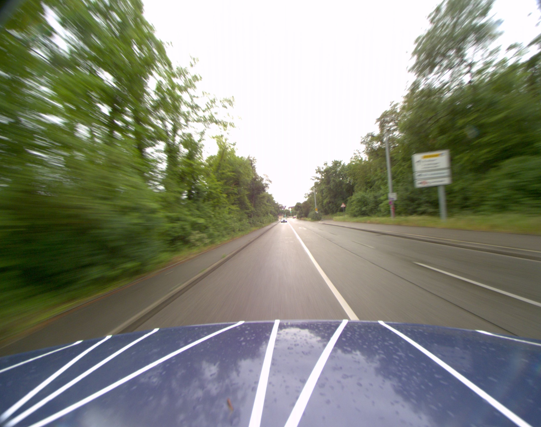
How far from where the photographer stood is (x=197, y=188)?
47.0 ft

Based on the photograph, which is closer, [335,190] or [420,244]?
[420,244]

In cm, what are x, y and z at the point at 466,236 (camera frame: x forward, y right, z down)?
(943, 957, 111)

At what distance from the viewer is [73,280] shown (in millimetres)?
4880

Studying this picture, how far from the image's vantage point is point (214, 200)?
54.0ft

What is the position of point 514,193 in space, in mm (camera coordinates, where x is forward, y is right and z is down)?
(9910, 12540, -1007)

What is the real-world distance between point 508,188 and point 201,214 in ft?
55.4

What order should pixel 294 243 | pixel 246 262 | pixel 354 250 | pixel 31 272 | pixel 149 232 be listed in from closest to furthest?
pixel 31 272, pixel 149 232, pixel 246 262, pixel 354 250, pixel 294 243

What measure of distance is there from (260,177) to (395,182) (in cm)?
1967

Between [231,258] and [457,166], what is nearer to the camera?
[231,258]

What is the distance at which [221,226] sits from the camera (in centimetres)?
1377

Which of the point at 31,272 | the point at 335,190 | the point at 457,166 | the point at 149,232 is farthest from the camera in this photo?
the point at 335,190

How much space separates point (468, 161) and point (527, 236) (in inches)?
306

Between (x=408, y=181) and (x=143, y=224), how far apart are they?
70.8 feet

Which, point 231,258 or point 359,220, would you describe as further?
point 359,220

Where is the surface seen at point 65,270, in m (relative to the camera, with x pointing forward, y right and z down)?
(4.19, -4.12, 1.14)

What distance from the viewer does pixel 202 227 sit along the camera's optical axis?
467 inches

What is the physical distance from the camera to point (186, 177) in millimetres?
15579

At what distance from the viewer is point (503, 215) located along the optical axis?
33.4 ft

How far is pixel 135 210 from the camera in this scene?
18.6 ft

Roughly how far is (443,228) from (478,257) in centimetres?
731

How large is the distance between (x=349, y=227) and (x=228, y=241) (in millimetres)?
13833

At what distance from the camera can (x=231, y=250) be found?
10062 mm
